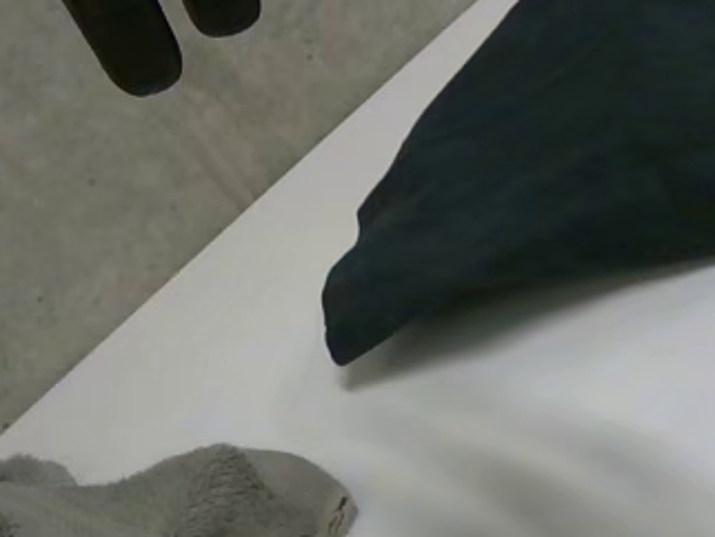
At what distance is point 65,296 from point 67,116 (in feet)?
0.403

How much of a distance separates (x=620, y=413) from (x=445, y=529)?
0.213 feet

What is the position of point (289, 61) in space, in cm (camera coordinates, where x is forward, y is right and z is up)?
(68.6, -5.1, 16.2)

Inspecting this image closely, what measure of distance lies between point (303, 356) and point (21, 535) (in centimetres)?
16.2

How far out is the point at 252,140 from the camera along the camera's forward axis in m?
0.678

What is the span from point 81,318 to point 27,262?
0.052 metres

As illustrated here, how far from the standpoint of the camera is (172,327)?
571 mm

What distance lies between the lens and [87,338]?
63.6 centimetres

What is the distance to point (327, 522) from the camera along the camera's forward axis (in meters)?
0.298

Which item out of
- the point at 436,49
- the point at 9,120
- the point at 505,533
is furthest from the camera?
the point at 436,49

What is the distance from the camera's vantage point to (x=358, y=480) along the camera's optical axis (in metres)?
0.317

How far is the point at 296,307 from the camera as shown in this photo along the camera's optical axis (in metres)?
0.472

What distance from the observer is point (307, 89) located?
0.695 m

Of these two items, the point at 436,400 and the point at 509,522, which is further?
the point at 436,400

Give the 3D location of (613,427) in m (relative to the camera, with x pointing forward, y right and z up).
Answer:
(0.259, 0.078, -0.048)

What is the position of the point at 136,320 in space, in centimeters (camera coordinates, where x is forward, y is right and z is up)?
(63.1, -15.2, -3.6)

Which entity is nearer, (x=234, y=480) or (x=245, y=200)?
(x=234, y=480)

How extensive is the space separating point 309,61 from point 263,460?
42.0 cm

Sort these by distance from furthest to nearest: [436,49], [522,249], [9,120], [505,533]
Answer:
[436,49]
[9,120]
[522,249]
[505,533]

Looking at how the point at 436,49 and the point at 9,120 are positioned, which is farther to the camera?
the point at 436,49

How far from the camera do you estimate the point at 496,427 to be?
0.961ft

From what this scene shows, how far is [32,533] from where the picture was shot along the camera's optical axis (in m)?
0.289

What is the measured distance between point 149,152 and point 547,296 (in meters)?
0.393
